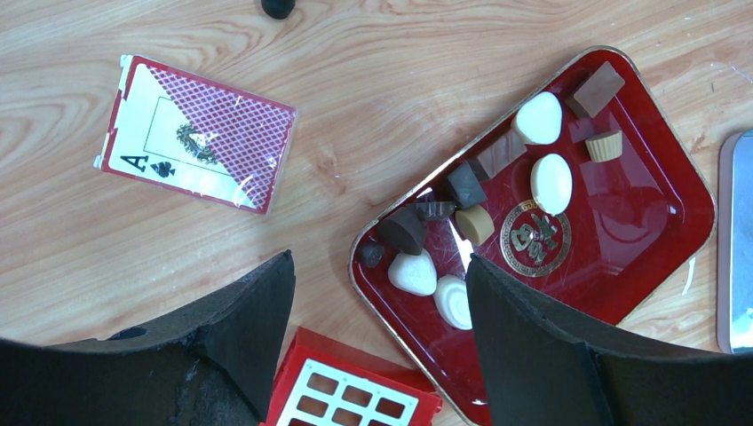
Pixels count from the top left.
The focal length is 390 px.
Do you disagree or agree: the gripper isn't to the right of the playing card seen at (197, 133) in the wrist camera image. Disagree
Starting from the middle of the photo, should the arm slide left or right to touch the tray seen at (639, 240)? Right
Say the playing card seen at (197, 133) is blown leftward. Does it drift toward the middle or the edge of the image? The edge
